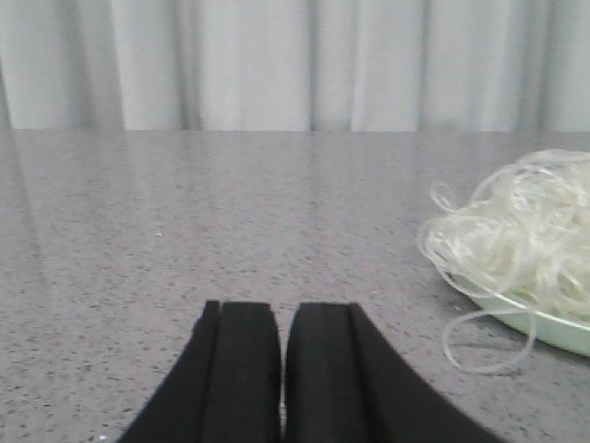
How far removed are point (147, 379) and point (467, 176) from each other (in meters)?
0.377

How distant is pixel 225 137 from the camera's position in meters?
0.695

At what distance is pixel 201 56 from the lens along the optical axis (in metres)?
0.703

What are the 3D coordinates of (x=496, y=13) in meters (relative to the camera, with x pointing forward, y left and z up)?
(0.656, -0.224, 0.232)

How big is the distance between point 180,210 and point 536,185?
26.6 centimetres

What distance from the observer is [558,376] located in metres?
0.266

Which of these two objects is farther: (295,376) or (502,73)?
(502,73)

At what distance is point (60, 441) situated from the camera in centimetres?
22.9

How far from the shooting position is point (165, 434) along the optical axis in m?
0.075

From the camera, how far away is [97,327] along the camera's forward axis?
0.305m

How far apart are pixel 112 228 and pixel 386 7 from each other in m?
0.406

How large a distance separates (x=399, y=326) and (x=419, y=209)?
0.177 meters

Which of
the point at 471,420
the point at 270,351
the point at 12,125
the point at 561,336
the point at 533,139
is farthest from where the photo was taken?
the point at 12,125

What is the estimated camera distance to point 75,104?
0.745 m

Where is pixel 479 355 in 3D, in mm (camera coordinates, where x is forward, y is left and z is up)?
(281, -87, -63)

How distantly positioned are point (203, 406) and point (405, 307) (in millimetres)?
252

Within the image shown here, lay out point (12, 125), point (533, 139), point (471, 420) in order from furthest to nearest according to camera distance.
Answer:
point (12, 125) → point (533, 139) → point (471, 420)

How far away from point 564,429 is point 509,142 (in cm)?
47.2

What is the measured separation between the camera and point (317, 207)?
18.53 inches

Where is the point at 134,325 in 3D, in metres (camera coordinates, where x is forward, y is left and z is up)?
(0.307, 0.084, -0.054)

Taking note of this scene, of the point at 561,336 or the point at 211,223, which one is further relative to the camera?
the point at 211,223

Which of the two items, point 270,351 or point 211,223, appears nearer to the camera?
point 270,351

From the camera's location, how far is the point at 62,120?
745mm
